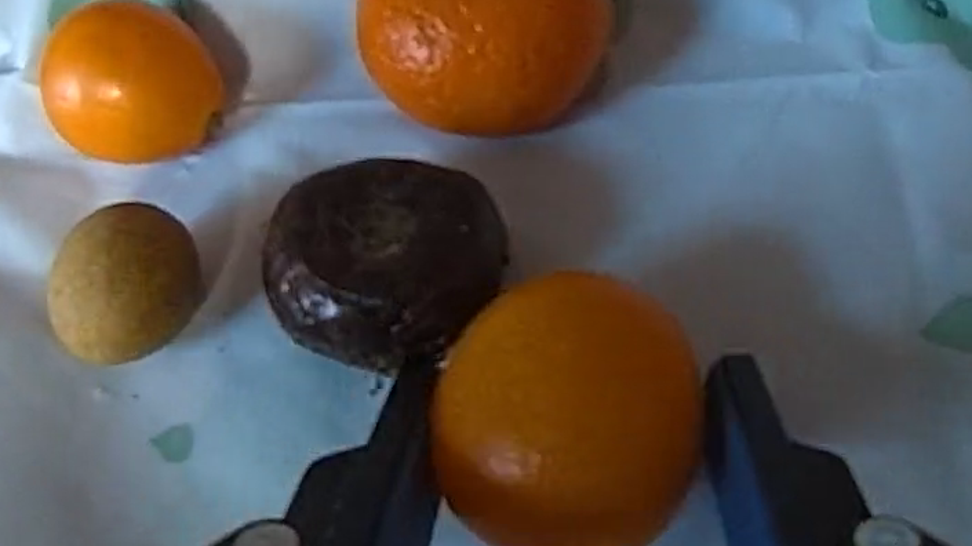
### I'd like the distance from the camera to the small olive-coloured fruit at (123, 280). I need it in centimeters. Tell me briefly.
From the viewpoint of this photo, the small olive-coloured fruit at (123, 280) is 12.4 cm away.

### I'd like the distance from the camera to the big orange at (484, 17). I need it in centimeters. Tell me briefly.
From the viewpoint of this photo, the big orange at (484, 17) is 14.4 cm away.

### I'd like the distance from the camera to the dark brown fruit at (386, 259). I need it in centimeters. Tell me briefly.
From the viewpoint of this photo, the dark brown fruit at (386, 259) is 12.1 cm away.

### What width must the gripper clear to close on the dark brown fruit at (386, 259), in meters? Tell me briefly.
The width across the dark brown fruit at (386, 259) works out to 0.038 m.

